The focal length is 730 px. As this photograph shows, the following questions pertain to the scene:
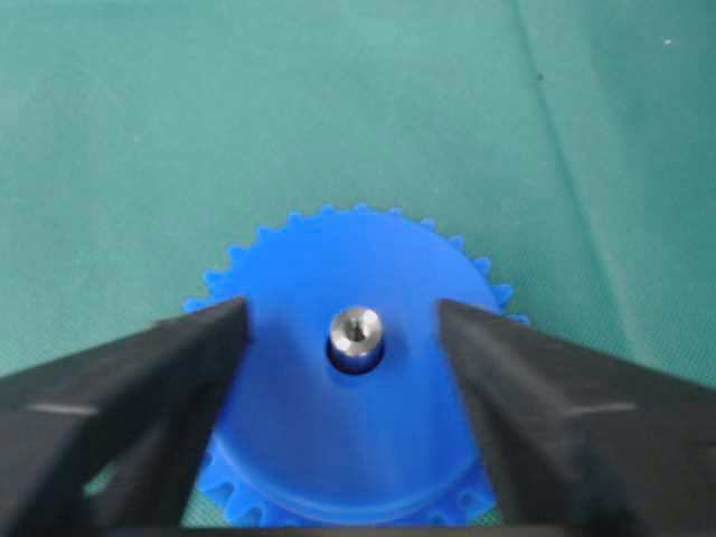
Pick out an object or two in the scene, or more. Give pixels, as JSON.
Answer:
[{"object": "bright blue gear", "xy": [351, 425]}, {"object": "shiny silver-grey shaft", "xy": [356, 331]}]

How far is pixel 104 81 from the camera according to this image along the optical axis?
0.228m

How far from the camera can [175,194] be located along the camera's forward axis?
0.213m

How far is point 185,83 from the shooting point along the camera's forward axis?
22.8 cm

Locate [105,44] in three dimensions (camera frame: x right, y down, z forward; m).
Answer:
(-0.080, -0.075, 0.234)

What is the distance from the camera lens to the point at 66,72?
0.753 feet

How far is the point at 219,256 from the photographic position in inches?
8.18

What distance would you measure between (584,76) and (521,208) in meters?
0.053

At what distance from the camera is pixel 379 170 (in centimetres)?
21.7

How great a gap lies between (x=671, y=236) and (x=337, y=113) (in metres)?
0.105

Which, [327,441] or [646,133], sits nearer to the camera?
[327,441]

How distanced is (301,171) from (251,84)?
35 millimetres

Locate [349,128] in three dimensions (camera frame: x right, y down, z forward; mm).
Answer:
(-1, -46, 222)

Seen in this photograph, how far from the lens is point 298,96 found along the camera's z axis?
227 millimetres

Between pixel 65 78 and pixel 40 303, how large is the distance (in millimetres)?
76

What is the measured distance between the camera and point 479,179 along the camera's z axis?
215 millimetres
